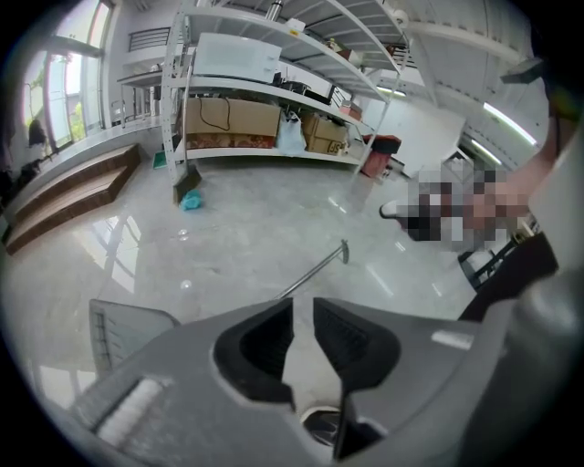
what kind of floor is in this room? It's a shiny, smooth grey floor that reflects the windows and lights.
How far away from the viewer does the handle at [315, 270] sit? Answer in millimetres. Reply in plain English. That's 507 millimeters.
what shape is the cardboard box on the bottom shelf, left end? rectangular box
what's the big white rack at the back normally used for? storing things
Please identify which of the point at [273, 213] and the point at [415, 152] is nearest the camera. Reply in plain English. The nearer one is the point at [273, 213].
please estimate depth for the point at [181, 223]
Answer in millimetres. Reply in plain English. Looks like 496 millimeters.
